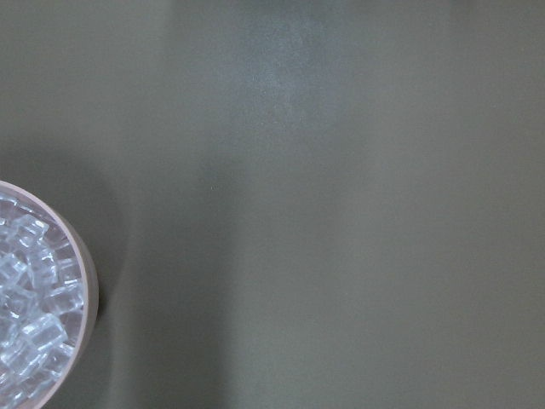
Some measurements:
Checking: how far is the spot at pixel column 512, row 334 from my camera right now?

15.5 inches

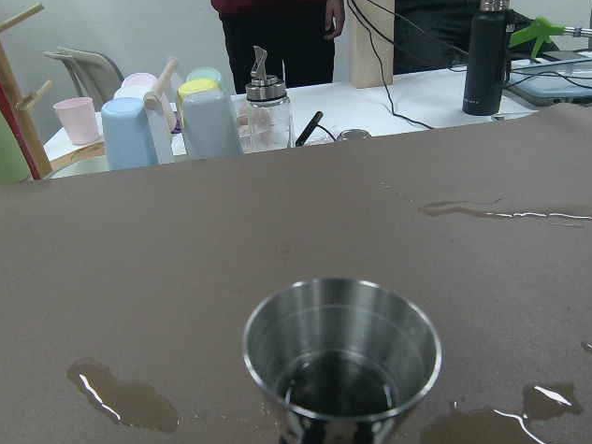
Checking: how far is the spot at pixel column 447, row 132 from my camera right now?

20.7 inches

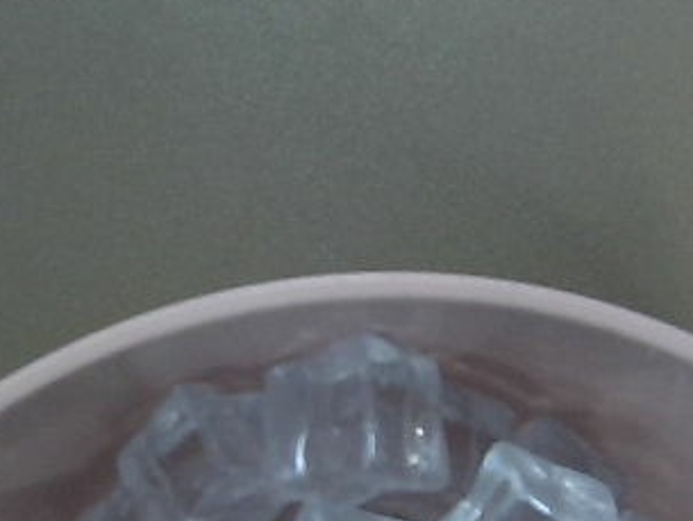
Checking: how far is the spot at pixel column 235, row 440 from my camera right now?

6.7 inches

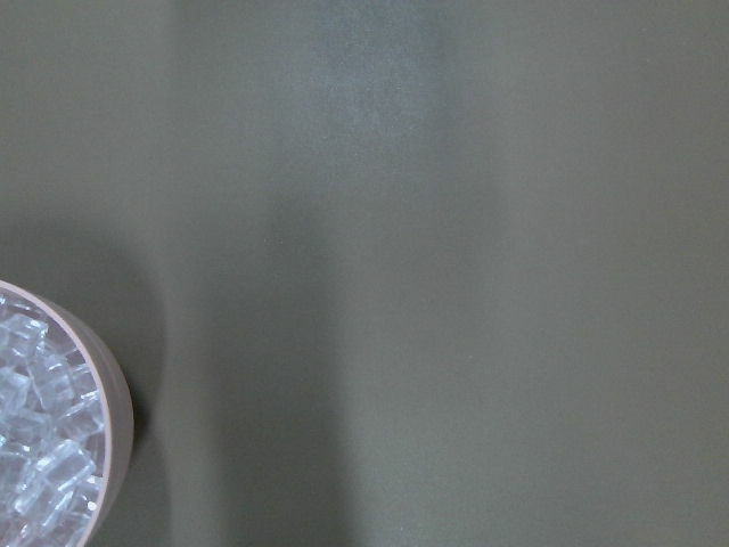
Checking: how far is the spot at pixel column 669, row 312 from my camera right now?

14.8 inches

